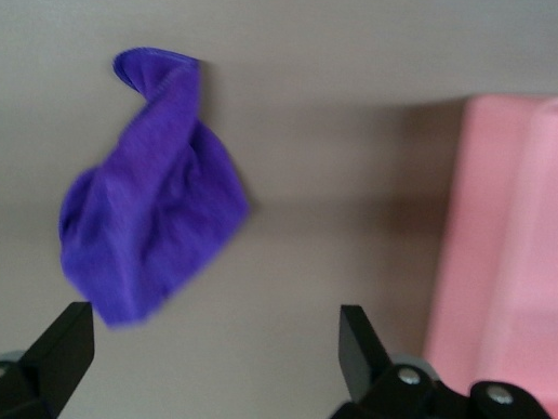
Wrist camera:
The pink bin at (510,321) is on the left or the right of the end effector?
right
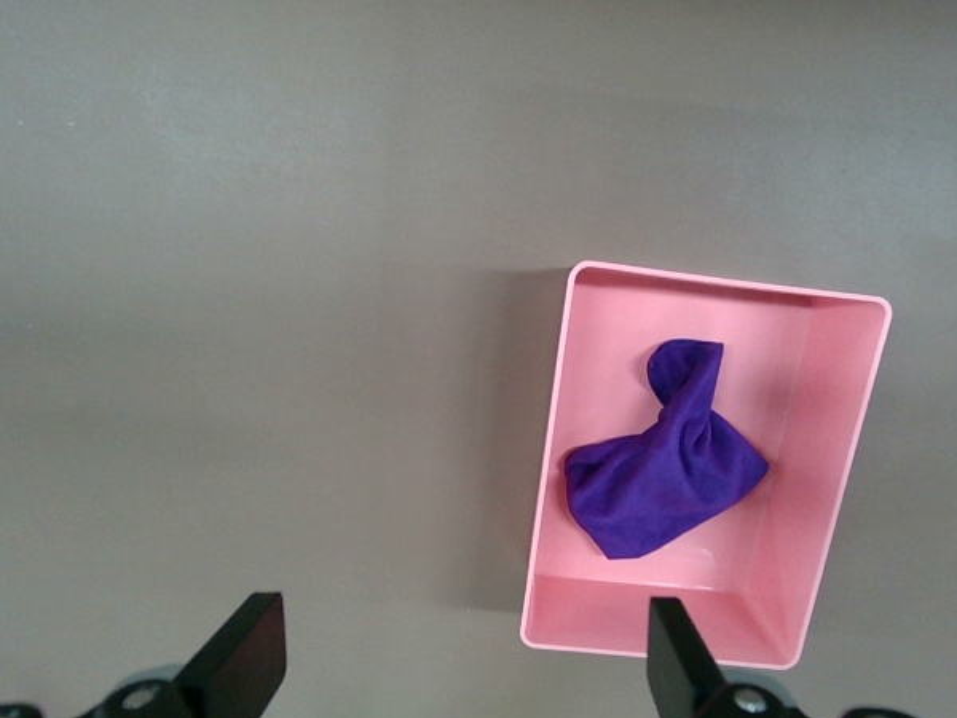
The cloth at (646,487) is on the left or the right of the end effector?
right
